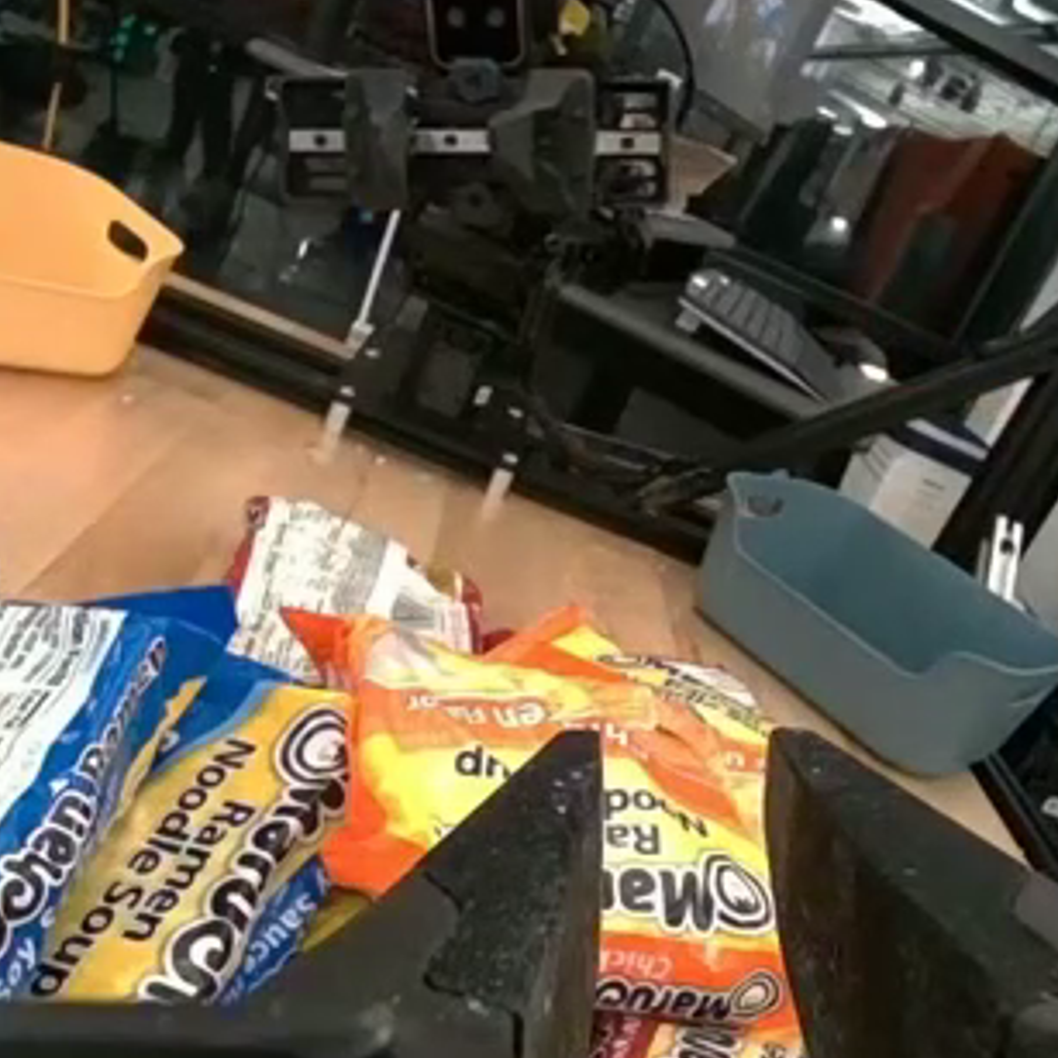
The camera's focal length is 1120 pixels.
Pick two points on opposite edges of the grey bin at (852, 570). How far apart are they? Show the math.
Physical size: about 19.3 cm
Edges: (716, 522), (1014, 728)
Size in the image = sqrt((1014 - 716)^2 + (728 - 522)^2) = 362 px
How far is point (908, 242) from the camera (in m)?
3.585
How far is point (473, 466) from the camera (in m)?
0.698
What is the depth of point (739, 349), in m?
1.133
